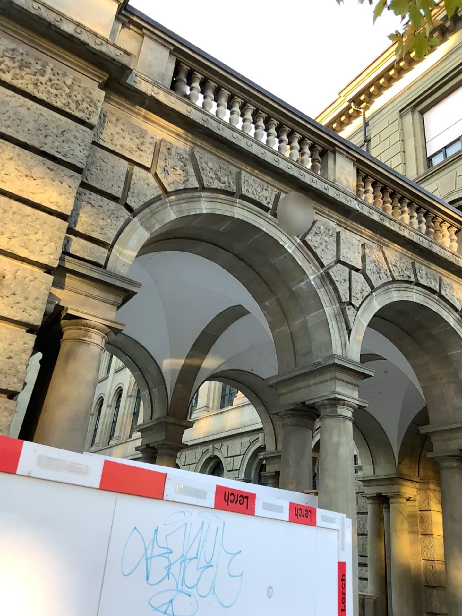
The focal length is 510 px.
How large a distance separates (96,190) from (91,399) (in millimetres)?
1888

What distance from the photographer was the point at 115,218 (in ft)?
15.8

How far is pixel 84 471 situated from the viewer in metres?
2.59

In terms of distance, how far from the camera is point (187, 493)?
3213 millimetres

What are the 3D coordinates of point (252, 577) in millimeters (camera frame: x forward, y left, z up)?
(3641, -161, -1961)

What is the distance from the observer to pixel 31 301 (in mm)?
3896

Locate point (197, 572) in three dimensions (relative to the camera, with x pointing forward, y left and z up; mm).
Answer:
(3195, 204, -1691)

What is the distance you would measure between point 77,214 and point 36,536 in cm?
281

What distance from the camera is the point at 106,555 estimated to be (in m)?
2.63

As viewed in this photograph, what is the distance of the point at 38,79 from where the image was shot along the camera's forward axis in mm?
4543

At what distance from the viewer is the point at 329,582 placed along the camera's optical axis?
15.1 ft

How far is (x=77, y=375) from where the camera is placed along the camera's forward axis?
4.18m

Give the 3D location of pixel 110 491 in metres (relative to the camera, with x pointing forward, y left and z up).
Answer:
(2.74, 0.64, -1.01)

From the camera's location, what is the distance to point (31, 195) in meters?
4.13

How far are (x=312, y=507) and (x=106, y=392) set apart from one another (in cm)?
206

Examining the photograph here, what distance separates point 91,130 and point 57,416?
2.61 meters

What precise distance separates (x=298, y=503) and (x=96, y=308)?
92.8 inches
